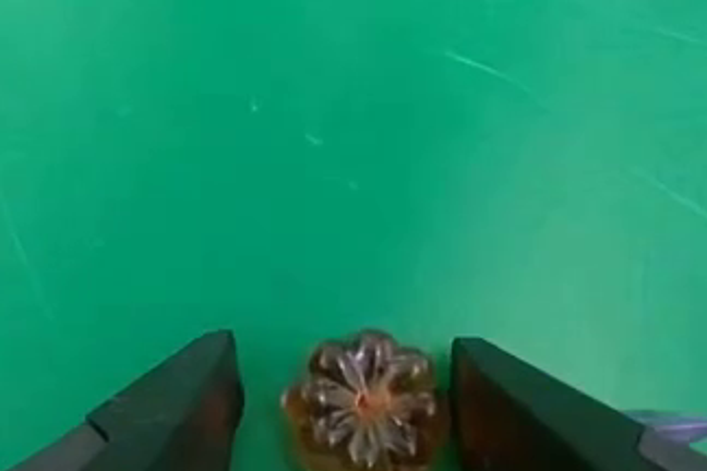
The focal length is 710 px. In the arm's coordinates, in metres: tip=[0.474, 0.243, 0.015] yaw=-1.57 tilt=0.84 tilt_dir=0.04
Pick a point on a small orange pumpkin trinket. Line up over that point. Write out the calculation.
Small orange pumpkin trinket: pixel (363, 413)
Spot straight below the gripper: (347, 365)
Error right in the image ~ 0.001 m
Error up in the image ~ -0.010 m
Image right, in the arm's axes = (cos(yaw), sin(yaw)) = (cos(-1.57), sin(-1.57)) = (0.001, -1.000)
Image up, in the arm's axes = (-sin(yaw), cos(yaw)) = (1.000, 0.001)
Move = error right * image right + error up * image up = 0.001 * (0.001, -1.000) + (-0.010) * (1.000, 0.001) = (-0.010, -0.001) m
New position = tip + move = (0.474, 0.243) + (-0.010, -0.001) = (0.464, 0.242) m
Length of the move = sqrt((-0.010)**2 + (-0.001)**2) = 0.010 m
Lined up before moving (within 0.02 m)? 0.010 < 0.02, so yes
